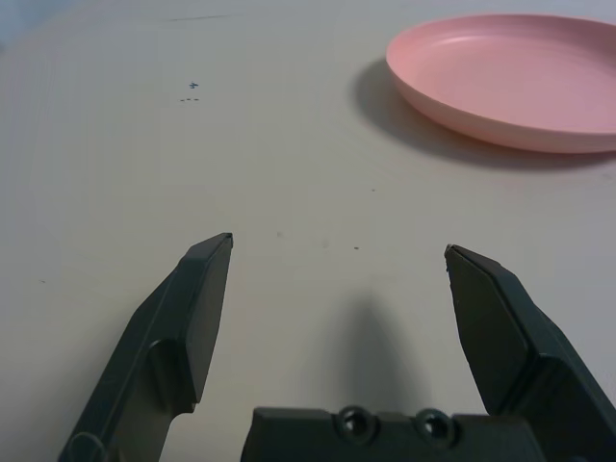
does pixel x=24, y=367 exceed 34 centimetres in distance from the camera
Nope.
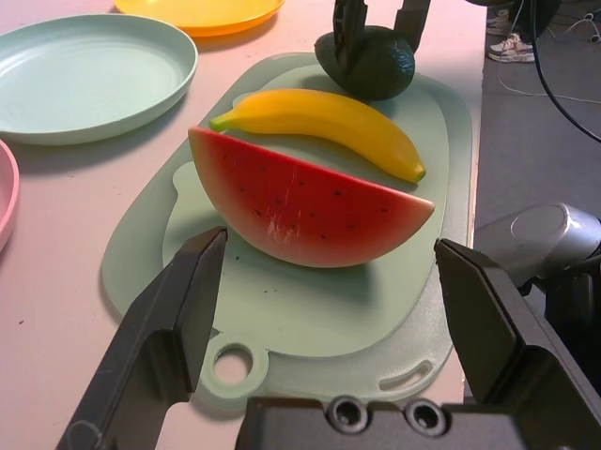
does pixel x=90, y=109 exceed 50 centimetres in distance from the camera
Nope.
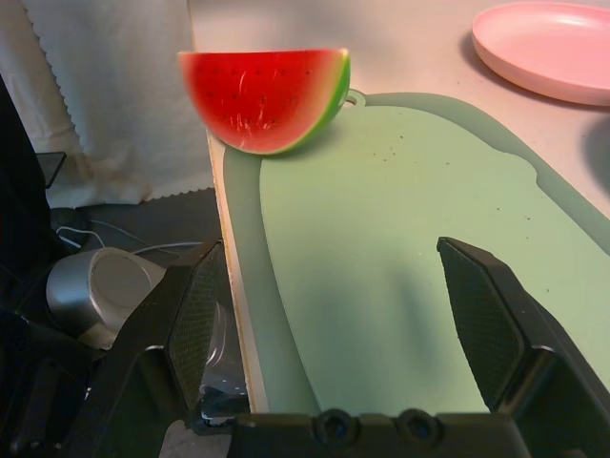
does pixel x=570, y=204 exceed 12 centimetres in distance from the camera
Yep.
